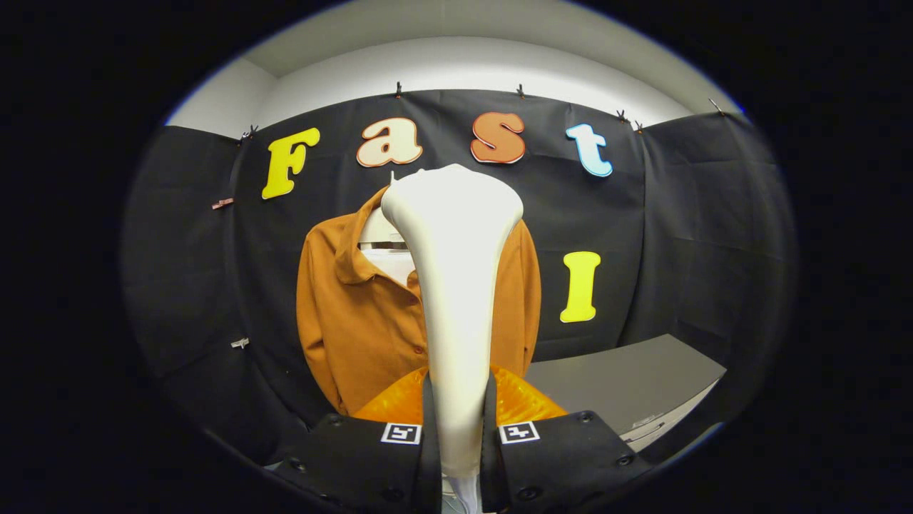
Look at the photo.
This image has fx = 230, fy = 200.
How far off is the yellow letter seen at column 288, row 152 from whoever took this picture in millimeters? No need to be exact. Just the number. 623
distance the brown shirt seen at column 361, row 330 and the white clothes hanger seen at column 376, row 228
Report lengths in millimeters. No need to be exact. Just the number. 192
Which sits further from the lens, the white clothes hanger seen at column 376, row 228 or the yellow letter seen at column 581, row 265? yellow letter
